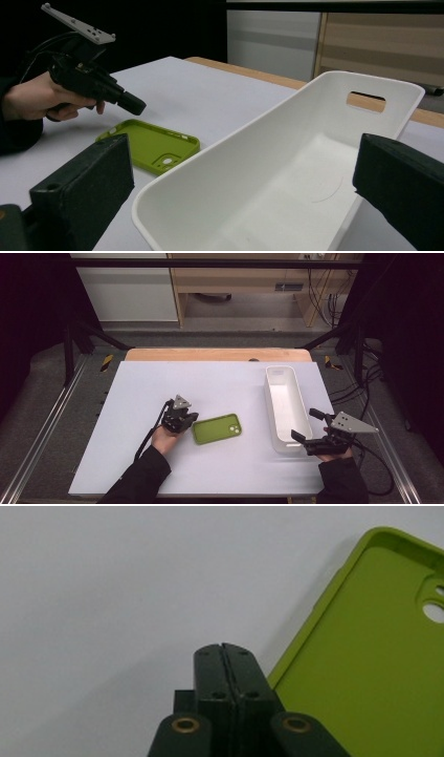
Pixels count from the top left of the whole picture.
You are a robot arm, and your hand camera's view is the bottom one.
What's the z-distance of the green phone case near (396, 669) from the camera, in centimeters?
14.6 centimeters

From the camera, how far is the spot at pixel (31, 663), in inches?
5.0 inches

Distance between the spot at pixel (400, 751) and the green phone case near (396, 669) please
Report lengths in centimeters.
3.5 centimeters

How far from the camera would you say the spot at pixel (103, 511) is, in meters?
0.182 meters

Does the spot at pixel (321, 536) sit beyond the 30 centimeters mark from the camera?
no

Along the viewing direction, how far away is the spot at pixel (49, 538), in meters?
0.165 meters

